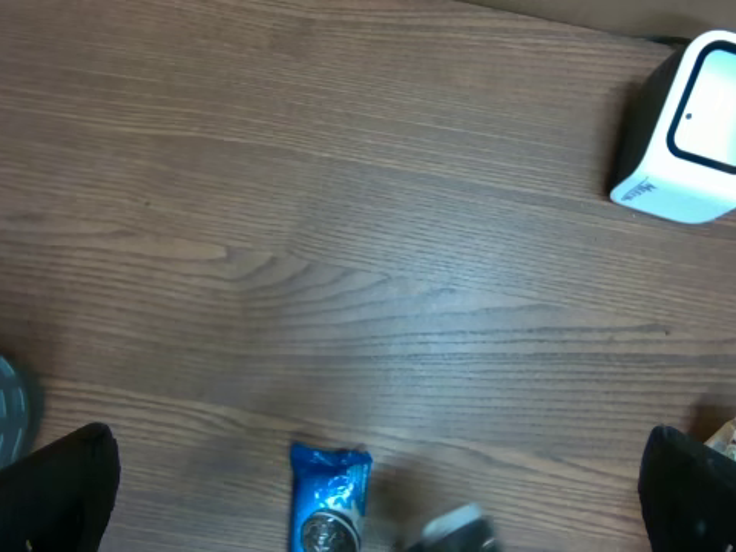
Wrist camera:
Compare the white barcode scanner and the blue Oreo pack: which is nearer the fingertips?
blue Oreo pack

